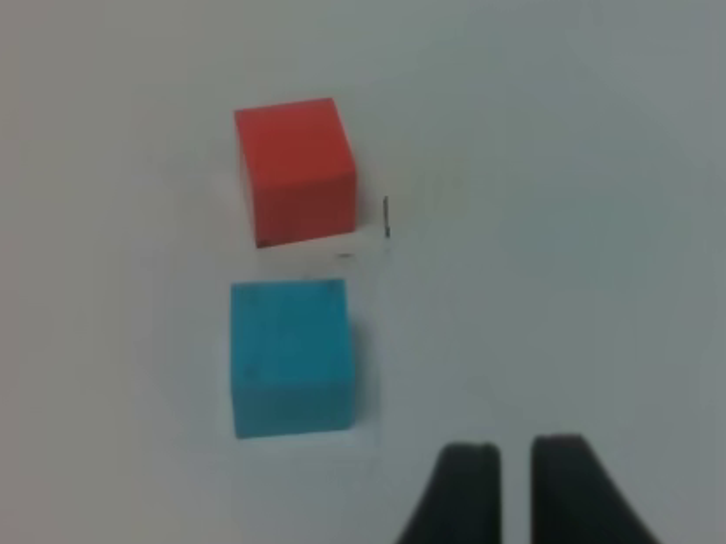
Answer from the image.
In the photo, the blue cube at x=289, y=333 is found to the left of the gripper.
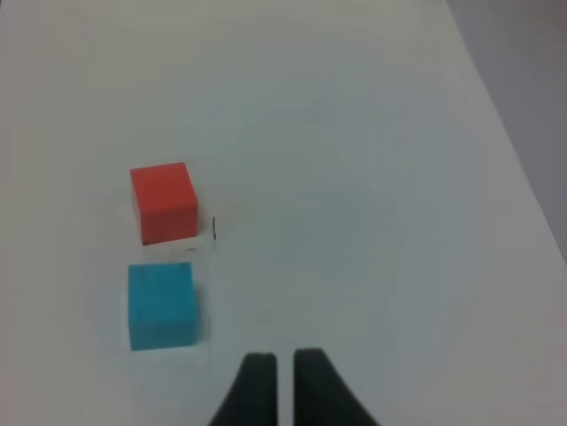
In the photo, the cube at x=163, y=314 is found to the left of the gripper.
